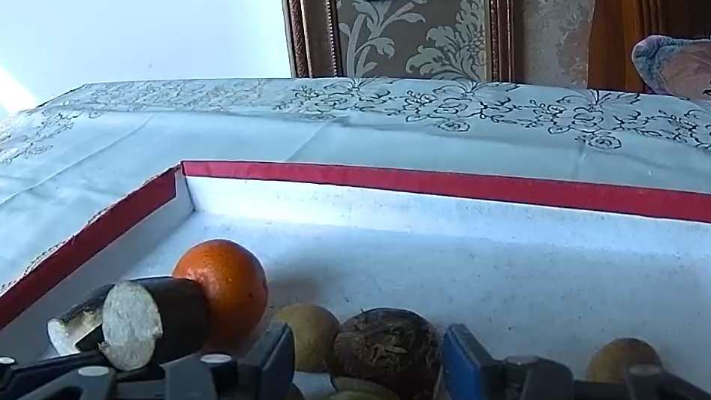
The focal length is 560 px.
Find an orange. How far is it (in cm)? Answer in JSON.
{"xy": [231, 277], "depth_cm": 22.0}
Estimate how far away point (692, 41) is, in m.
1.000
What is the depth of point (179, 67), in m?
0.887
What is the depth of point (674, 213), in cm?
24.6
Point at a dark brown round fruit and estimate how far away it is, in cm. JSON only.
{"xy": [390, 347], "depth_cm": 18.9}
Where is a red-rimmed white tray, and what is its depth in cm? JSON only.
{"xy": [552, 269], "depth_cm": 25.5}
